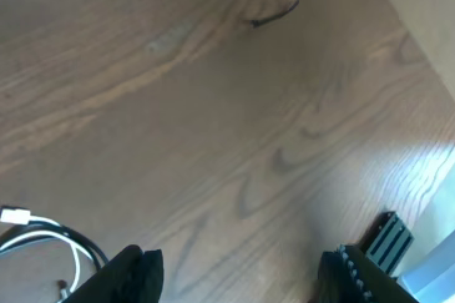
> Is the small white plug to your left, gripper-wise?
Yes
> How far ahead of the fingertips, in the direction they point, is the small white plug?
0.266 m
